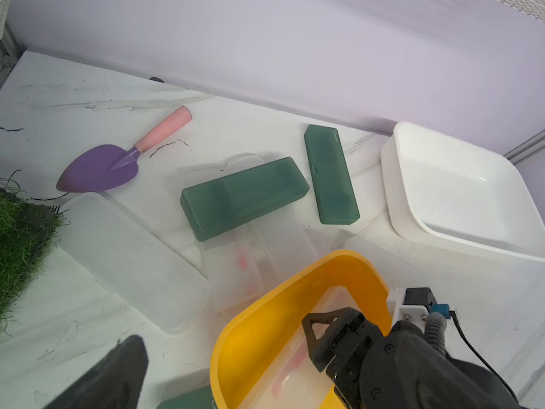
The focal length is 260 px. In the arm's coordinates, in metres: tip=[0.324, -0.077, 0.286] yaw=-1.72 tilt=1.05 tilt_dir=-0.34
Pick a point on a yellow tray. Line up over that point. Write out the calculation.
Yellow tray: at (256, 334)
Where the gripper would land: (218, 365)
Gap right in the image: about 0.050 m
Gap up in the image: about 0.033 m
Image right, in the arm's axes = (cos(yaw), sin(yaw)) = (cos(-1.72), sin(-1.72)) = (-0.149, -0.989)
Image up, in the arm's axes = (-sin(yaw), cos(yaw)) = (0.989, -0.149)
Move = gap right * image right + gap up * image up = 0.050 * (-0.149, -0.989) + 0.033 * (0.989, -0.149) = (0.025, -0.054) m
New position = tip + move = (0.324, -0.077) + (0.025, -0.054) = (0.349, -0.131) m
Distance to move = sqrt(0.025^2 + (-0.054)^2) = 0.060 m
Lined up before the move (within 0.02 m)? 0.060 >= 0.02, so no
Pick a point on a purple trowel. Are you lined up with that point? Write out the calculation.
Purple trowel: at (104, 168)
Where the gripper would land: (218, 365)
Gap right in the image: about -0.184 m
Gap up in the image: about 0.233 m
Image right, in the arm's axes = (cos(yaw), sin(yaw)) = (cos(-1.72), sin(-1.72)) = (-0.149, -0.989)
Image up, in the arm's axes = (-sin(yaw), cos(yaw)) = (0.989, -0.149)
Move = gap right * image right + gap up * image up = -0.184 * (-0.149, -0.989) + 0.233 * (0.989, -0.149) = (0.258, 0.147) m
New position = tip + move = (0.324, -0.077) + (0.258, 0.147) = (0.582, 0.070) m
Distance to move = sqrt(0.258^2 + 0.147^2) = 0.297 m
Lined up (within 0.02 m)? 0.297 >= 0.02, so no
